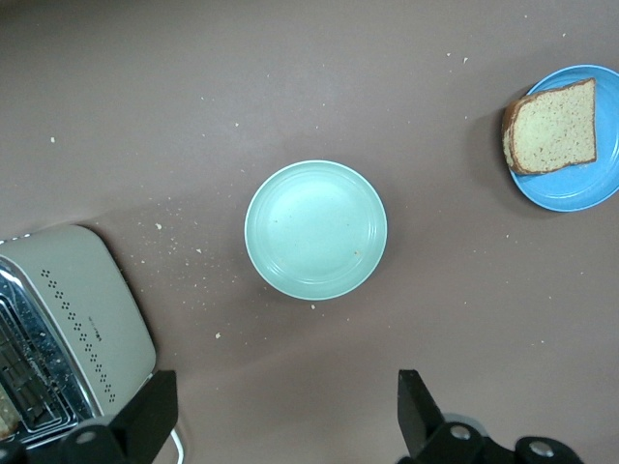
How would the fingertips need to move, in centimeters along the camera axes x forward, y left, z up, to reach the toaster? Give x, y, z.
(23.0, 23.8, -5.9)

